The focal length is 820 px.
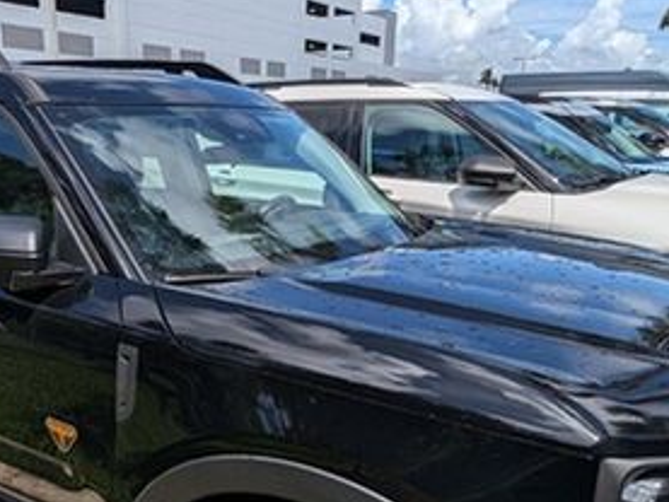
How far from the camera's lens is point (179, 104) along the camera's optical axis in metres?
2.91

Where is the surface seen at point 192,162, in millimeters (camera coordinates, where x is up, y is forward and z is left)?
(284, 2686, 469)

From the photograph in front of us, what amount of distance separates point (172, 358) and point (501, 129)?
386 centimetres

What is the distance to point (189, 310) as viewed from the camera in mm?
2023

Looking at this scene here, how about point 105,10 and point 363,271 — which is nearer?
point 363,271

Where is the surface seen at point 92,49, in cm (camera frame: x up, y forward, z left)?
(1126, 4631, 1363)

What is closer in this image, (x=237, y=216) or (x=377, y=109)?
(x=237, y=216)

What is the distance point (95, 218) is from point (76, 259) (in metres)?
0.13

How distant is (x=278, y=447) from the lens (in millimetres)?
1825

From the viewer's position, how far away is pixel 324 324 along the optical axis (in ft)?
6.28

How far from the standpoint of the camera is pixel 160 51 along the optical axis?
51.4m

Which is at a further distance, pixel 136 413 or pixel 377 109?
pixel 377 109

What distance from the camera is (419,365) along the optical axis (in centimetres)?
175

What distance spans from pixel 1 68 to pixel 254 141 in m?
0.91

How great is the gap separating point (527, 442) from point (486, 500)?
15 cm

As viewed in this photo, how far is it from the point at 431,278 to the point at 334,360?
63 cm

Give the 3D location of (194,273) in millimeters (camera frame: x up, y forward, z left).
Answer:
(-64, 2216, 383)

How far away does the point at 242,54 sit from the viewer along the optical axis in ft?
192

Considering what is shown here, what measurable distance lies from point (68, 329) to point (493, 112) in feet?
13.2

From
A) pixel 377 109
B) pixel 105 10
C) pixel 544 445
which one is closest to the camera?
pixel 544 445

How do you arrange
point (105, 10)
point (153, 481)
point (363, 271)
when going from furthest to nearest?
1. point (105, 10)
2. point (363, 271)
3. point (153, 481)

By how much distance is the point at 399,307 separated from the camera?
2.06 metres

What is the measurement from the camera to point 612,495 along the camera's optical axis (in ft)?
5.16
